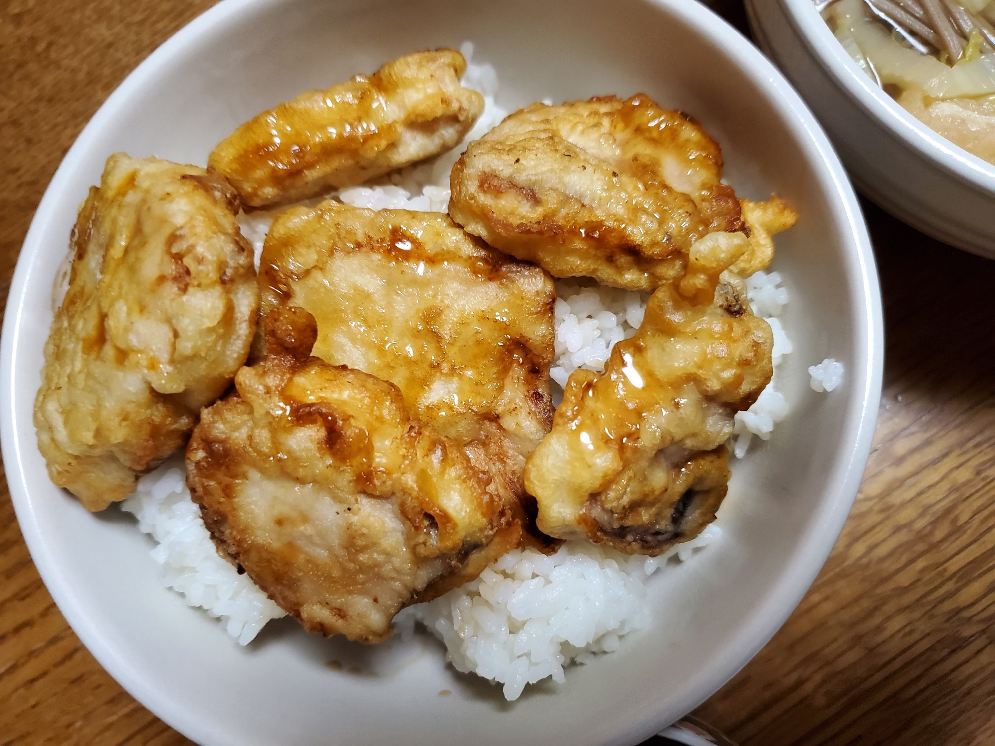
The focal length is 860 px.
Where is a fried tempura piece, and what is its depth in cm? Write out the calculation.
Location: (142, 323)
Edge pixels: (88, 508), (190, 168)
Size in pixels = sqrt((190 - 88)**2 + (508 - 168)**2) = 355 px
Actual size ~ 6.8 cm
Depth = focal length * actual size / size in pixels = 860 * 6.8 / 355 = 16.5 cm
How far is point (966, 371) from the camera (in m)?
0.212
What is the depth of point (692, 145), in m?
0.188
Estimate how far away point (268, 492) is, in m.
0.167
